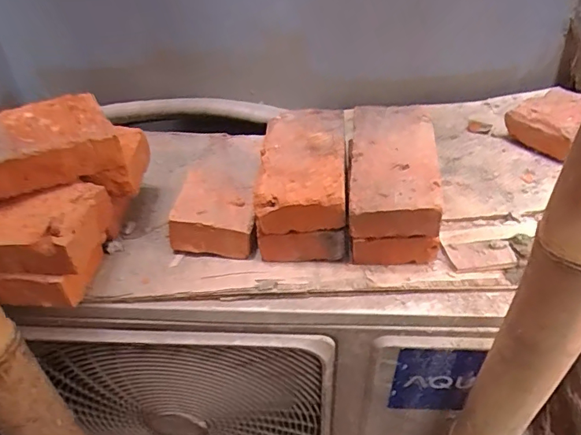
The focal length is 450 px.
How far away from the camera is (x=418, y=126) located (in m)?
0.545

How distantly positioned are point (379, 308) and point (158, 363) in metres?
0.285

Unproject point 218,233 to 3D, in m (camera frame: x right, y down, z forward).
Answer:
(-0.083, 0.018, 0.531)

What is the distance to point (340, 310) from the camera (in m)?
0.513

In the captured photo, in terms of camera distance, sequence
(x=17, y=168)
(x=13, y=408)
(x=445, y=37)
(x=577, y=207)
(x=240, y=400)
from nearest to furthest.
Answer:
(x=577, y=207), (x=17, y=168), (x=13, y=408), (x=240, y=400), (x=445, y=37)

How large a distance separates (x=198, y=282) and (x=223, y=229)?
68mm

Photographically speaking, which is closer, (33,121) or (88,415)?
(33,121)

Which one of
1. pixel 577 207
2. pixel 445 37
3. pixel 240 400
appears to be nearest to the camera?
pixel 577 207

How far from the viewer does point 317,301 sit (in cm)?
51.6

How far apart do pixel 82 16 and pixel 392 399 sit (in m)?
0.685

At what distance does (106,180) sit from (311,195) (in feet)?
0.763

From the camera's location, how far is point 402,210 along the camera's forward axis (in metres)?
0.465

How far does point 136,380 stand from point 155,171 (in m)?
0.291

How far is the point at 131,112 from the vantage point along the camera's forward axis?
0.778 meters

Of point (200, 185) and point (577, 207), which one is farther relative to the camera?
point (200, 185)

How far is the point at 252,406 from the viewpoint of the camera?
0.645m

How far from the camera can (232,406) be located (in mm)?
647

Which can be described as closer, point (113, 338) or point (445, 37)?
point (113, 338)

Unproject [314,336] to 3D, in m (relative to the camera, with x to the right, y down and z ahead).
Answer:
(0.028, 0.140, 0.529)

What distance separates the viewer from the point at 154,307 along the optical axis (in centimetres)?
52.3

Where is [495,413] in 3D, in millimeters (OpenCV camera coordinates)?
(216, 206, 461)

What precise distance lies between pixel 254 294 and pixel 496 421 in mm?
296

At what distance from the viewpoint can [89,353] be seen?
1.867 feet
